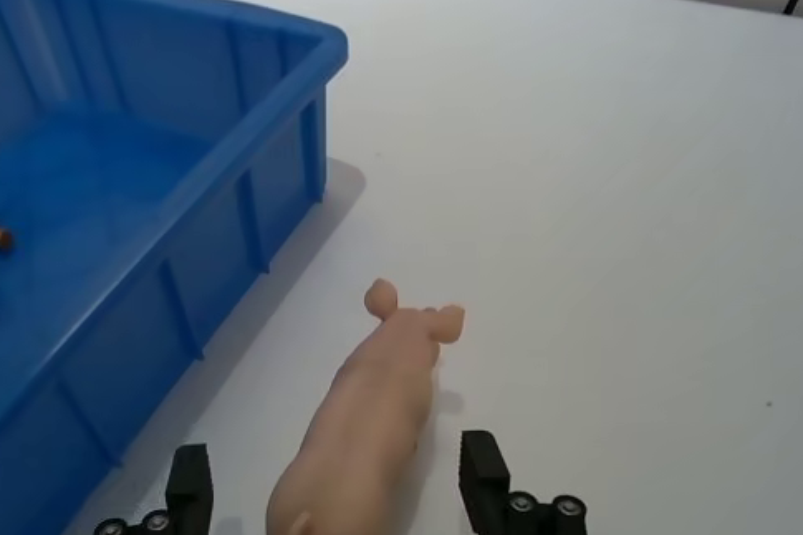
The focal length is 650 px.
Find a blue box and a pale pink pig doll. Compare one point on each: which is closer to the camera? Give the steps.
Blue box: pixel (173, 12), depth ≈ 27.3 cm
Pale pink pig doll: pixel (361, 441), depth ≈ 16.4 cm
Comparison: 16.4 < 27.3
Answer: pale pink pig doll
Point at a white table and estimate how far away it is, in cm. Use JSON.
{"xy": [618, 144], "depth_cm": 31.0}
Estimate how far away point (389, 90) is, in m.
0.350
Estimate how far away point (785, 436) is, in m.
0.210
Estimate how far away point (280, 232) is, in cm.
27.1
